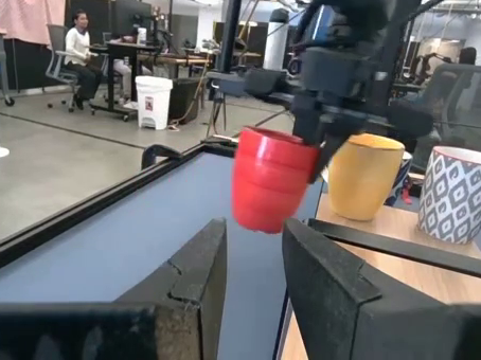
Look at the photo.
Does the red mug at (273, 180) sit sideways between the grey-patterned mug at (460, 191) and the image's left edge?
Yes.
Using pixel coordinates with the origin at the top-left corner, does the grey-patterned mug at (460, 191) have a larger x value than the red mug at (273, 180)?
Yes.
